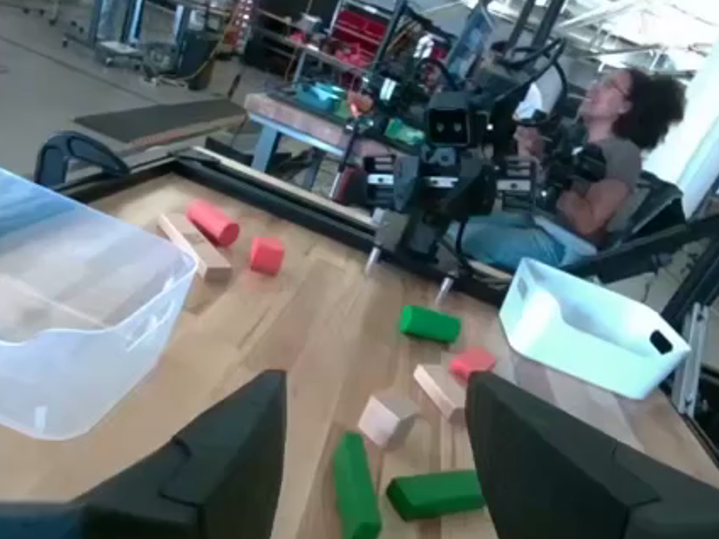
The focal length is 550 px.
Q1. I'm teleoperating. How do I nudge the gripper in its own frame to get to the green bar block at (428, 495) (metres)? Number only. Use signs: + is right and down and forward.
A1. 0.049, 0.185, 0.197

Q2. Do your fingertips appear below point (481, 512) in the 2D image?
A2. no

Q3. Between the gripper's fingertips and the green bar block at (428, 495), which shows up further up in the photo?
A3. the gripper's fingertips

